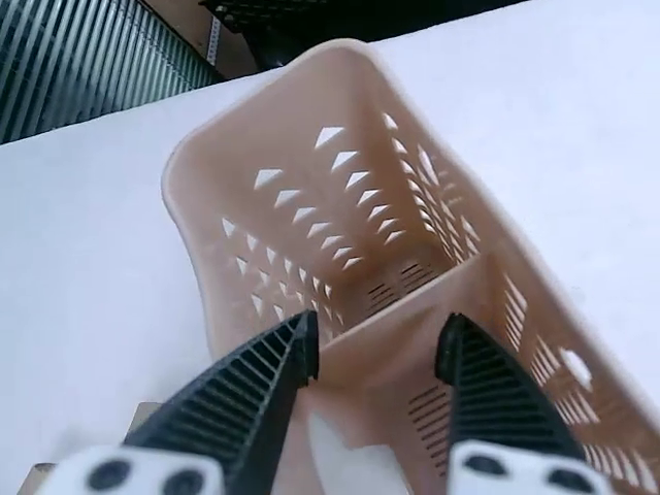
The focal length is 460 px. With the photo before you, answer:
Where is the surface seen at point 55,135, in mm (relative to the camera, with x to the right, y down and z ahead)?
(-270, -106, 439)

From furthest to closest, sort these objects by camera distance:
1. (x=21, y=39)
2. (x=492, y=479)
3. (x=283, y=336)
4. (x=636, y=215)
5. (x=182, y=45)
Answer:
1. (x=182, y=45)
2. (x=21, y=39)
3. (x=636, y=215)
4. (x=283, y=336)
5. (x=492, y=479)

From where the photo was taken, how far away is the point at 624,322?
22.6 centimetres

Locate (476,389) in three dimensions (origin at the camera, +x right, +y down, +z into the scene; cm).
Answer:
(2.7, 2.9, 9.4)

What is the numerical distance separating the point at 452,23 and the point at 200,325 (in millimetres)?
269

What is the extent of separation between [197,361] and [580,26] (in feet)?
1.052

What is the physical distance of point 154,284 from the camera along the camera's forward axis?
33.6cm

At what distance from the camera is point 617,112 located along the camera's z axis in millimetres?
262

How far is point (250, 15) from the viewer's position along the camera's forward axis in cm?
63.2

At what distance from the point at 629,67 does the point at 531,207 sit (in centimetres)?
10.2

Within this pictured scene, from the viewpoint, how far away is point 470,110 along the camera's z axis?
0.295 meters

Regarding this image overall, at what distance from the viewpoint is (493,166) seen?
0.909 feet

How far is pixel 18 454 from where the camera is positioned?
32.5cm

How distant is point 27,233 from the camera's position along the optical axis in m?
0.403

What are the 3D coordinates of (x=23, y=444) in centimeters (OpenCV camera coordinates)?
(-22.5, 13.9, 32.6)

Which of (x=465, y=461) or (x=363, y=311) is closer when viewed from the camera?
(x=465, y=461)

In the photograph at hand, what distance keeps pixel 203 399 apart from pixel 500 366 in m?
0.063

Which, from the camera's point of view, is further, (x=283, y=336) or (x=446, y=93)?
(x=446, y=93)

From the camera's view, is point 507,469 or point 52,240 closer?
point 507,469

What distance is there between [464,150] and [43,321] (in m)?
0.336

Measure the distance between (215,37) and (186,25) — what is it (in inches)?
2.93

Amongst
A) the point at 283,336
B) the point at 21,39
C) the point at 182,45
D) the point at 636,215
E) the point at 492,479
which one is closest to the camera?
the point at 492,479

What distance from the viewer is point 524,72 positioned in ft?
0.956
